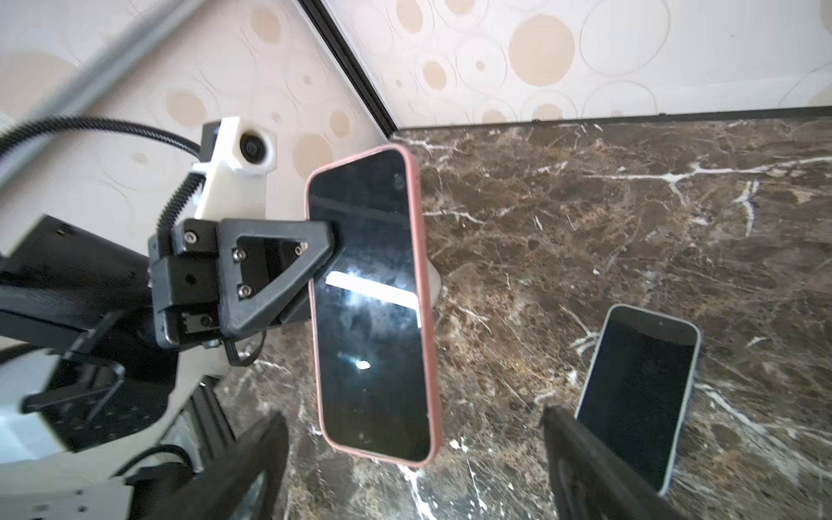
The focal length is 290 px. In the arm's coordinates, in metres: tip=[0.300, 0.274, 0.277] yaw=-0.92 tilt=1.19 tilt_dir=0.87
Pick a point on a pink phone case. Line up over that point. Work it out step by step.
Pink phone case: pixel (421, 269)
Where the gripper would land: (549, 479)
Offset right in the image: about -0.001 m
Offset up in the image: about 0.062 m
Image right, in the arm's axes = (cos(yaw), sin(yaw)) = (cos(-0.92), sin(-0.92)) = (0.606, -0.796)
Image up, in the arm's axes = (-sin(yaw), cos(yaw)) = (0.796, 0.606)
Move = offset right * image right + offset up * image up = -0.001 * (0.606, -0.796) + 0.062 * (0.796, 0.606) = (0.049, 0.038) m
New position = tip + move = (0.300, 0.274) + (0.049, 0.038) = (0.349, 0.312) m
Length of the move = sqrt(0.049^2 + 0.038^2) = 0.062 m
Lined up before moving (within 0.02 m)? 0.062 >= 0.02, so no
